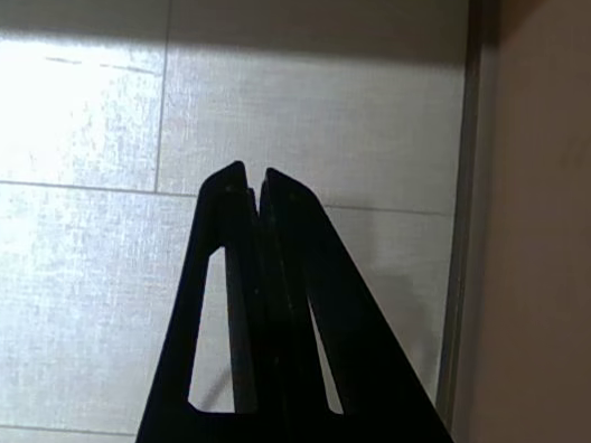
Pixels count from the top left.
| true distance pixel x=10, y=231 to pixel x=29, y=116 | 9.4 cm |
| true distance pixel x=30, y=187 to pixel x=322, y=34 | 27.2 cm |
| true distance pixel x=458, y=167 to pixel x=523, y=255 | 12.5 cm |
